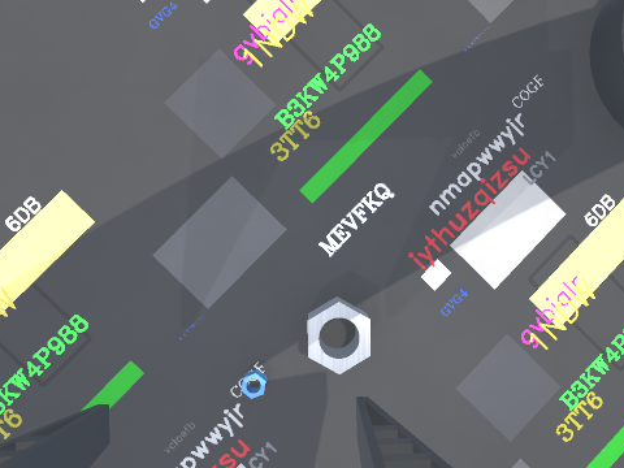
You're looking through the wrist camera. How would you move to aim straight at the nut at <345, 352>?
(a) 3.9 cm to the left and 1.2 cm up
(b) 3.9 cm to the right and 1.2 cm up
b

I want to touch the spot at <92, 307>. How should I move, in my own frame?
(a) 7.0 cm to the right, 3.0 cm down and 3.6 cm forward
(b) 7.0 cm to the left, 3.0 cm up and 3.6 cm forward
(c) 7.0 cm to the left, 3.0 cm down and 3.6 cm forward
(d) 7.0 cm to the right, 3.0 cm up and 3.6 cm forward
b

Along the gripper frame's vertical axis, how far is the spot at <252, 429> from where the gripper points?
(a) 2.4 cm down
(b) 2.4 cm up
a

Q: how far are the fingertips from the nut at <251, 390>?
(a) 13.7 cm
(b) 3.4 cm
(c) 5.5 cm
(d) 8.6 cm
b

